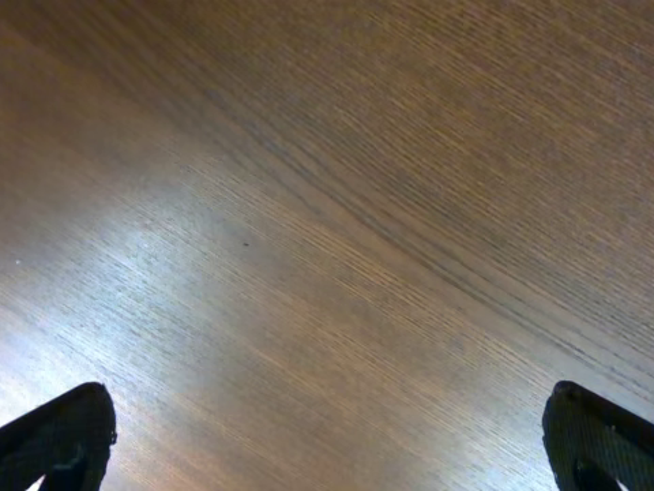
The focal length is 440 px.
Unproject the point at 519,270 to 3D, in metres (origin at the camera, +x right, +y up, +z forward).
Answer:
(0.093, -0.012, 0.211)

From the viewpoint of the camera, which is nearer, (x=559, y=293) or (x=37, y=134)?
(x=559, y=293)

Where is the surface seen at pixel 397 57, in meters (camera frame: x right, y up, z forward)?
(0.031, 0.084, 0.197)

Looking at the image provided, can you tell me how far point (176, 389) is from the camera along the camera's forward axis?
310 millimetres

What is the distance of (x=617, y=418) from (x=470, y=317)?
155 millimetres

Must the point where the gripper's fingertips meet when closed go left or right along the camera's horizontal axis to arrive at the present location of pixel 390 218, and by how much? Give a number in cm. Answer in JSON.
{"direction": "right", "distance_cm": 3.1}

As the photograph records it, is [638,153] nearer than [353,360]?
Yes

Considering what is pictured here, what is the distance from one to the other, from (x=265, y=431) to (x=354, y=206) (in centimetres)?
17.2

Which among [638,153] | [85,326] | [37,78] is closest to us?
[638,153]

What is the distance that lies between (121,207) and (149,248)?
2.9 cm

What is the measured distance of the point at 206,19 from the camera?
0.713 ft

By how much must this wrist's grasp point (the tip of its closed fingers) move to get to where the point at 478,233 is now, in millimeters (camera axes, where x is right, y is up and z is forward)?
(72, 40, 116)

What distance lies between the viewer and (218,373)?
0.959 ft

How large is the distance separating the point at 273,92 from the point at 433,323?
0.475 feet

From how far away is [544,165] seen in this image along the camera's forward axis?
0.193 meters

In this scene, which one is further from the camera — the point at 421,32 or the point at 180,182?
the point at 180,182

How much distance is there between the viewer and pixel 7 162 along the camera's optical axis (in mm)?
288

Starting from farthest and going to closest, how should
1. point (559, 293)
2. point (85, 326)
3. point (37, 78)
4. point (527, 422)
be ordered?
point (85, 326)
point (37, 78)
point (527, 422)
point (559, 293)

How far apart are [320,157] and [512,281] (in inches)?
4.43

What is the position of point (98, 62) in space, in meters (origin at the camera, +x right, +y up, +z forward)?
(-0.125, 0.100, 0.243)

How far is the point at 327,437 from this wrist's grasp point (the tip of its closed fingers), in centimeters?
20.8

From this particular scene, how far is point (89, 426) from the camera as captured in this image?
86 millimetres

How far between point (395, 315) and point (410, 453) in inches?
3.70

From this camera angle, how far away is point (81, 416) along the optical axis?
0.084 metres

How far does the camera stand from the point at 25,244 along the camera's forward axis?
30.8cm

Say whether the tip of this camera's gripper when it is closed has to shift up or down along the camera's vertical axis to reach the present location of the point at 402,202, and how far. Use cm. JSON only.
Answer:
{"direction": "up", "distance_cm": 5.5}

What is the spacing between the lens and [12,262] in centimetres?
31.8
